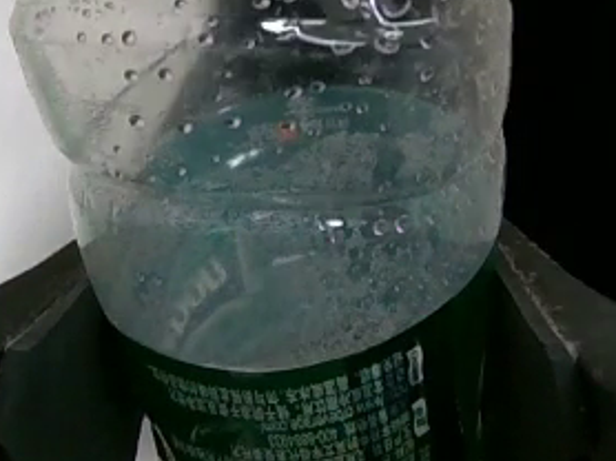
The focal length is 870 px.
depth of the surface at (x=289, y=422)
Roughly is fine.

The surface at (x=289, y=422) has a depth from the camera of 10cm.

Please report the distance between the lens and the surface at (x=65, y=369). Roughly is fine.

The surface at (x=65, y=369) appears at a camera distance of 10cm.

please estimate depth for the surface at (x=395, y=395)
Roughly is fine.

The distance from the camera to the surface at (x=395, y=395) is 10cm.

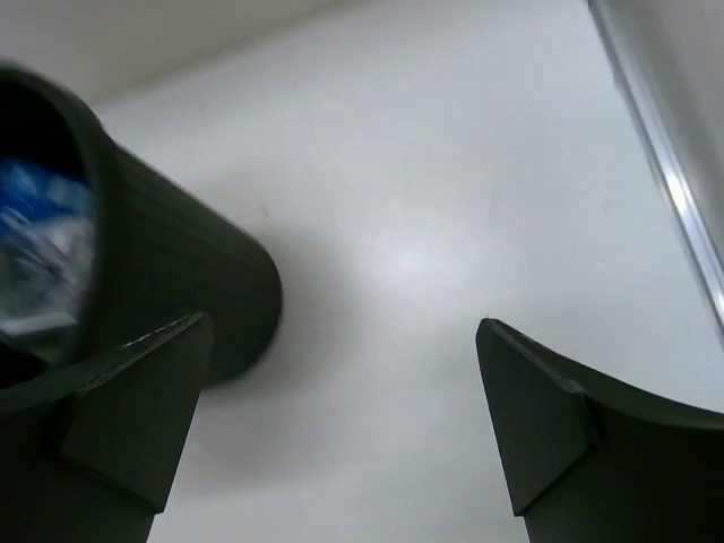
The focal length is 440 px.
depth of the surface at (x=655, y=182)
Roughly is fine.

The surface at (x=655, y=182) has a depth from the camera of 41cm.

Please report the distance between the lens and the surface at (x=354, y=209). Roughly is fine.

The surface at (x=354, y=209) appears at a camera distance of 49cm.

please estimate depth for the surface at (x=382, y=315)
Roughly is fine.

The distance from the camera to the surface at (x=382, y=315) is 46cm.

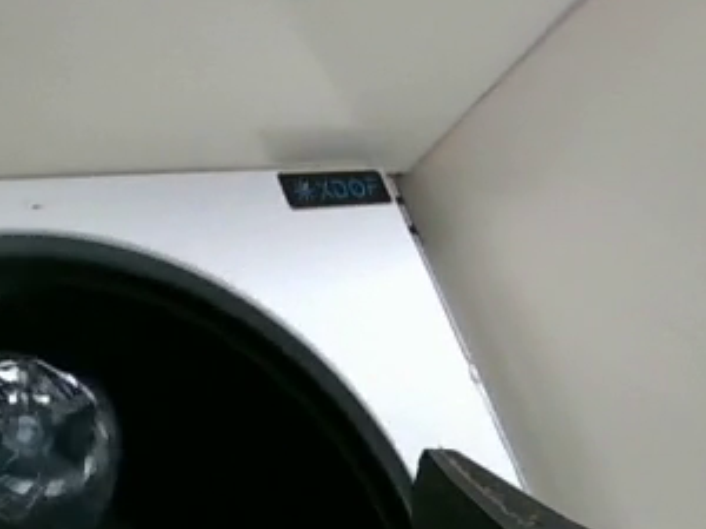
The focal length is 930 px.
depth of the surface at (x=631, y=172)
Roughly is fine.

The surface at (x=631, y=172) has a depth from the camera of 63cm.

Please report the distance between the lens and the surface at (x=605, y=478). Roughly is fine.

The surface at (x=605, y=478) appears at a camera distance of 65cm.

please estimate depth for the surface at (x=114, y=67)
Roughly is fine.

The distance from the camera to the surface at (x=114, y=67) is 55cm.

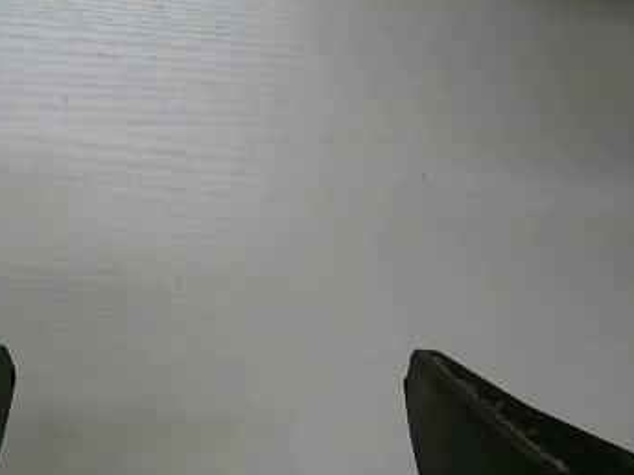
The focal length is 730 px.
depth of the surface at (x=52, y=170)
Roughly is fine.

The surface at (x=52, y=170) has a depth from the camera of 30cm.

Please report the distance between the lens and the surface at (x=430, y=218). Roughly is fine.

The surface at (x=430, y=218) appears at a camera distance of 37cm.

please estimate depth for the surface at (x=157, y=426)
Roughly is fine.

The distance from the camera to the surface at (x=157, y=426) is 32cm.

